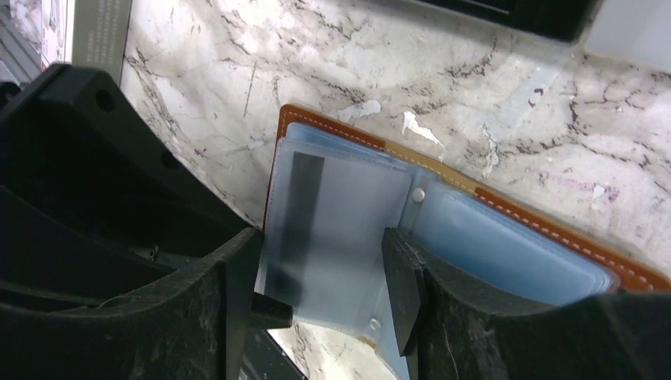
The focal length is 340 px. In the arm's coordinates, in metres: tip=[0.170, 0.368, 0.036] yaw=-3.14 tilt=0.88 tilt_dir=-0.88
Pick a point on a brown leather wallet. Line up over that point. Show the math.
Brown leather wallet: at (642, 277)
Going straight down, the gripper lands at: (322, 234)
Offset right in the image ≈ 0.108 m
Offset up in the image ≈ 0.003 m
Image right, in the arm's axes = (cos(yaw), sin(yaw)) = (cos(-3.14), sin(-3.14)) = (-1.000, -0.002)
Image up, in the arm's axes = (-sin(yaw), cos(yaw)) = (0.002, -1.000)
Move = offset right * image right + offset up * image up = 0.108 * (-1.000, -0.002) + 0.003 * (0.002, -1.000) = (-0.108, -0.003) m
Goal = tip + move = (0.170, 0.368) + (-0.108, -0.003) = (0.062, 0.365) m
Distance to move = sqrt((-0.108)^2 + (-0.003)^2) = 0.108 m
Lined up before the move (within 0.02 m)? 0.108 >= 0.02, so no
